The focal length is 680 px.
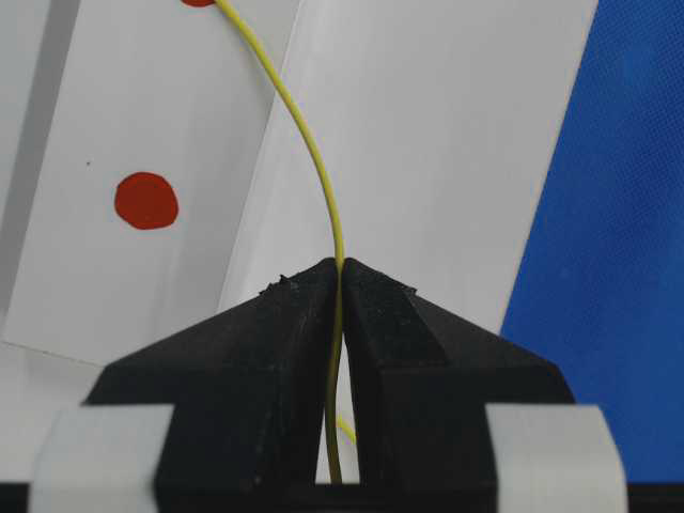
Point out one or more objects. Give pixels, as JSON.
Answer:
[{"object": "solder", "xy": [312, 150]}]

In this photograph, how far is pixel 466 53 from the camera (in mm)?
205

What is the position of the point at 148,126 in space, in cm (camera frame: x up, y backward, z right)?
(3.2, -17.5, -4.7)

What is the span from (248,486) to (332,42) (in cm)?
16.3

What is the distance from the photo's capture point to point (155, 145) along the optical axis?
0.579 ft

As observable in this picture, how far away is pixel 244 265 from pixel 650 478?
156 mm

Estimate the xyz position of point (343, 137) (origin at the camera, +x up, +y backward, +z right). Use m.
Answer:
(0.034, -0.204, 0.004)

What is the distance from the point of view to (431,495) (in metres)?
0.063

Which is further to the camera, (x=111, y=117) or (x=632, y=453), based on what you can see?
(x=632, y=453)

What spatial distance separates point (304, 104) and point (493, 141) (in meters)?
0.059

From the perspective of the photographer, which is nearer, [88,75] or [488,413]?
[488,413]

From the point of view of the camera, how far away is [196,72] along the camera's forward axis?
174 millimetres

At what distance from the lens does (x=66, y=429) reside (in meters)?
0.068

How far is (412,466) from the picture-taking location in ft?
0.212

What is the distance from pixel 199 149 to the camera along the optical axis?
0.584 ft

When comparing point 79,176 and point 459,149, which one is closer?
point 79,176

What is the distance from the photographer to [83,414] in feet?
0.229

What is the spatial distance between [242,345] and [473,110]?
0.468 feet
